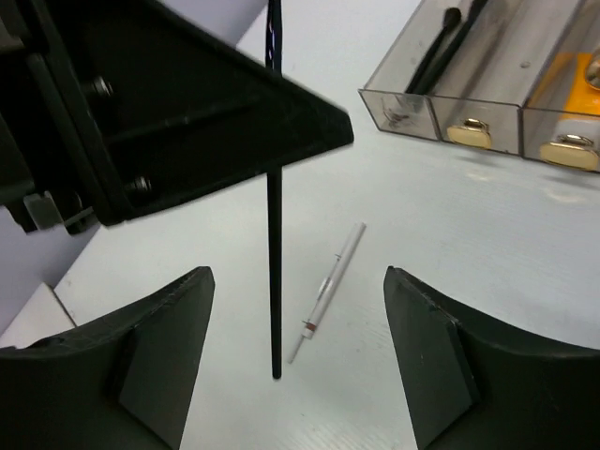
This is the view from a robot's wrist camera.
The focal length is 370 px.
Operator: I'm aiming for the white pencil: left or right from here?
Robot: right
